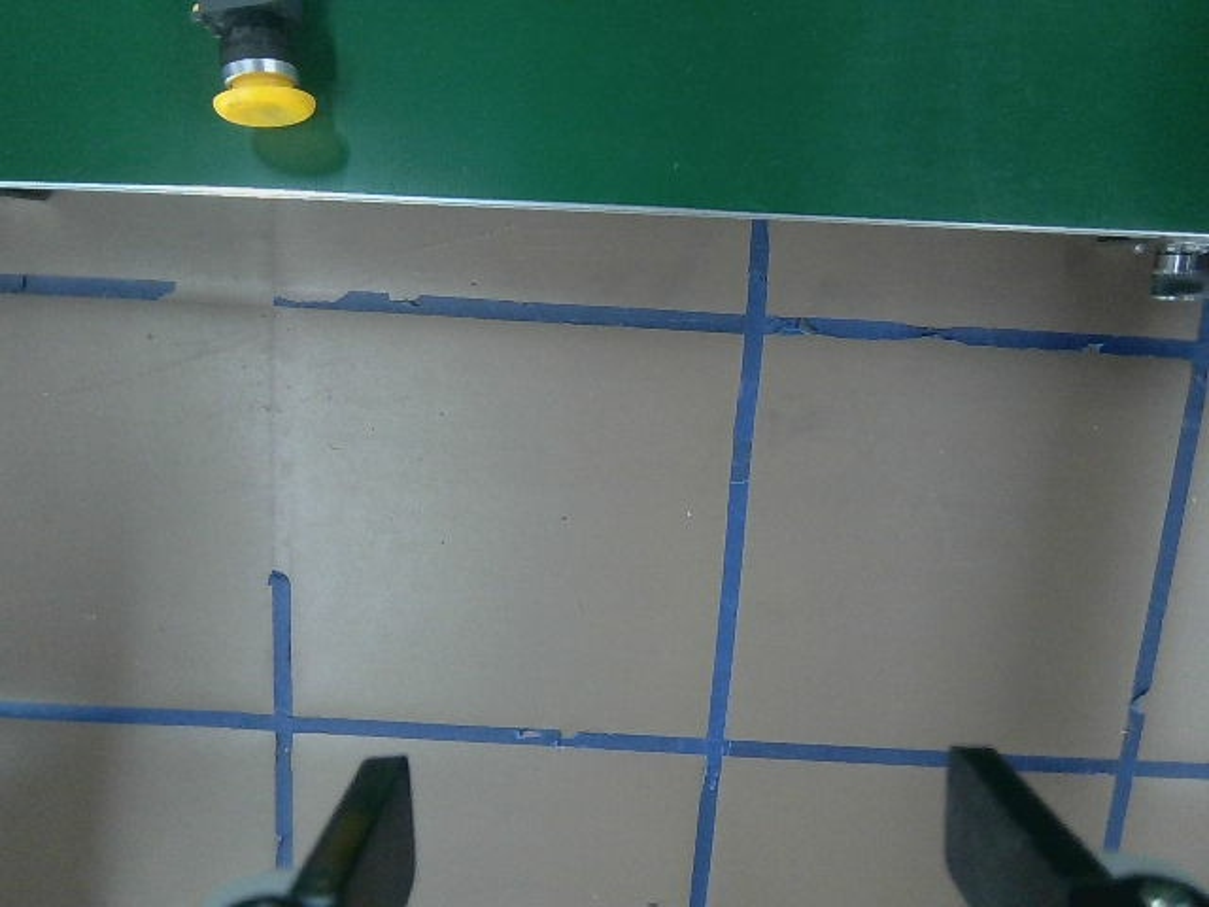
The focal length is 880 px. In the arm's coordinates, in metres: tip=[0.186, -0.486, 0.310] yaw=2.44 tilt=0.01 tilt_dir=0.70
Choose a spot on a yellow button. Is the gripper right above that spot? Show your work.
Yellow button: at (261, 99)
Going straight down, the gripper lands at: (633, 491)
Gap right in the picture ~ -0.145 m
Gap up in the picture ~ 0.177 m
Picture right, in the arm's axes = (cos(yaw), sin(yaw)) = (cos(2.44), sin(2.44)) = (-0.764, 0.645)
Picture up, in the arm's axes = (-sin(yaw), cos(yaw)) = (-0.645, -0.764)
Move = gap right * picture right + gap up * picture up = -0.145 * (-0.764, 0.645) + 0.177 * (-0.645, -0.764) = (-0.003, -0.229) m
Target = tip + move = (0.186, -0.486) + (-0.003, -0.229) = (0.183, -0.715) m
Length of the move = sqrt((-0.003)**2 + (-0.229)**2) = 0.229 m
Lined up (within 0.02 m)? 0.229 >= 0.02, so no
